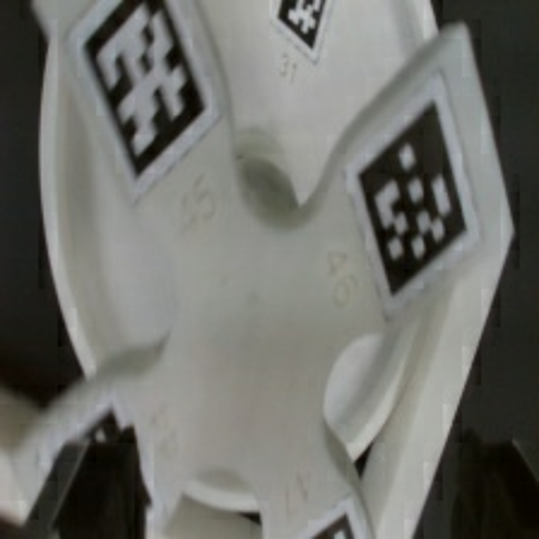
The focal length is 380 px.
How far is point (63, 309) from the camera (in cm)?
19.3
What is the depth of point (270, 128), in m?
0.197
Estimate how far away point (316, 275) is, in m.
0.093
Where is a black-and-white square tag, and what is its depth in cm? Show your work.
Location: (138, 61)
Edges: (100, 106), (200, 59)
Apparent size = sqrt((200 - 100)**2 + (106 - 59)**2) = 110 px
Physical size ~ 2.3 cm
Distance from the camera = focal length * physical size / apparent size = 380 * 2.3 / 110 = 7.9 cm
